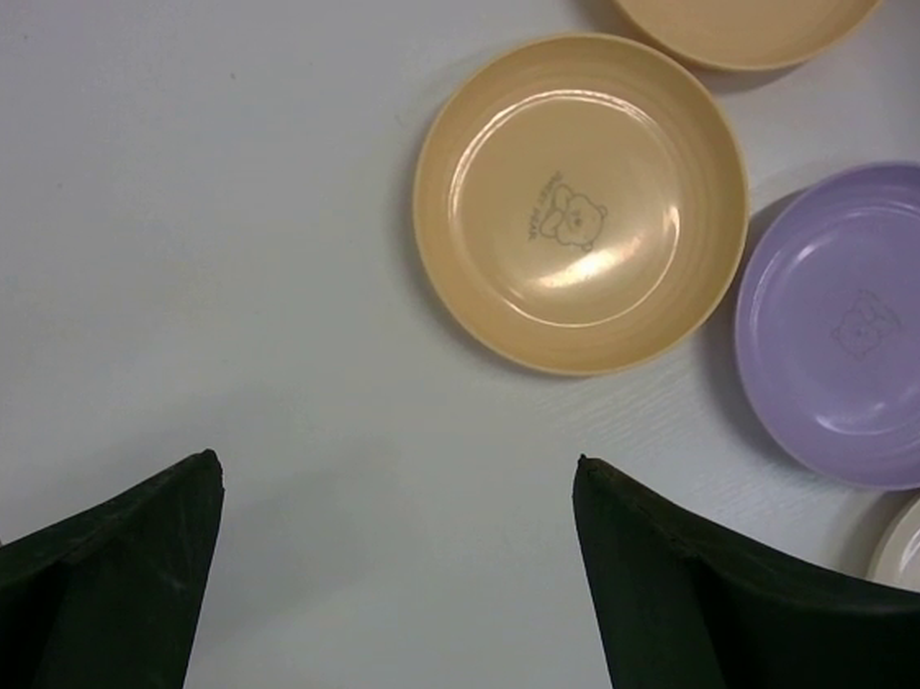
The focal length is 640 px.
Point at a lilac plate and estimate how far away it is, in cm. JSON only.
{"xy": [843, 290], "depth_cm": 40.1}
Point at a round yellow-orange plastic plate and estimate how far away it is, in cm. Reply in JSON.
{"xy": [581, 184], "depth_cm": 39.2}
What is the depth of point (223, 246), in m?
0.39
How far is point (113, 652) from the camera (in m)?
0.10
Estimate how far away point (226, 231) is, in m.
0.39
